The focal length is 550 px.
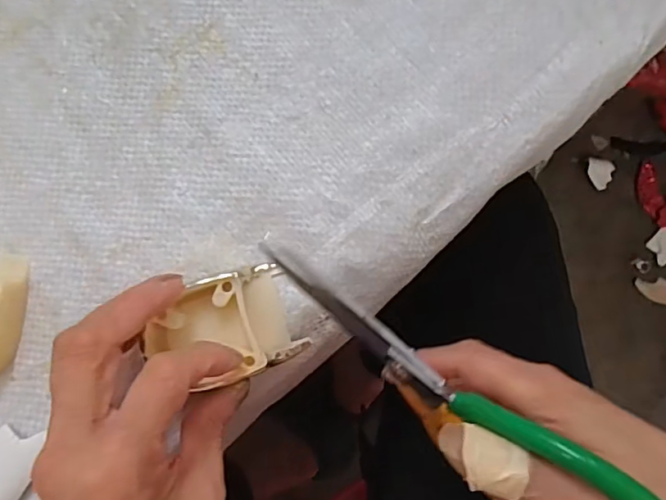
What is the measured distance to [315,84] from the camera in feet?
0.87

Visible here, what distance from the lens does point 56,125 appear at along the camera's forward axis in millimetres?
269

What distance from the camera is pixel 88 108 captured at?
270 mm

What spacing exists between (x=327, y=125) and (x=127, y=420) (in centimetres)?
15.6

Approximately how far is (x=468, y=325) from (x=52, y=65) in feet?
1.20

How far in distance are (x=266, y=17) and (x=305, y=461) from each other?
559 mm

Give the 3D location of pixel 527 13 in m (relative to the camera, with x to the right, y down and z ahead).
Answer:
(0.092, -0.112, 0.260)

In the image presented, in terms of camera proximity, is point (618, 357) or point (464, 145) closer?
point (464, 145)

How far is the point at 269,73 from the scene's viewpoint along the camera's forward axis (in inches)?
10.48

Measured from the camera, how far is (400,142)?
0.847ft

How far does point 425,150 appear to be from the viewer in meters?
0.26

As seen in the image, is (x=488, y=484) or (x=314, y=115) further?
(x=314, y=115)

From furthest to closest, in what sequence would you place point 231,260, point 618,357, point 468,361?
point 618,357, point 231,260, point 468,361

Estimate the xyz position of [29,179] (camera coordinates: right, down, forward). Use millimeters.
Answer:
(-150, -34, 267)

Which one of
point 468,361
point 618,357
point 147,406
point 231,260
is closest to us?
point 147,406

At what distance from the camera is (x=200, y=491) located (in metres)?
0.21

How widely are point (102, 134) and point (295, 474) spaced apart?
53.0 centimetres

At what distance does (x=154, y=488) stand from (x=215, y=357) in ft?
0.16

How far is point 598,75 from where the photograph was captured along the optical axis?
255 millimetres

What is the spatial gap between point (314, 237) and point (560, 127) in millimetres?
128

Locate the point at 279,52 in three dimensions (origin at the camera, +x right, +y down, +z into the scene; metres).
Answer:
(-0.026, -0.096, 0.267)

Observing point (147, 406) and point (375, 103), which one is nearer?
point (147, 406)

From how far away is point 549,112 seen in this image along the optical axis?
0.25 meters
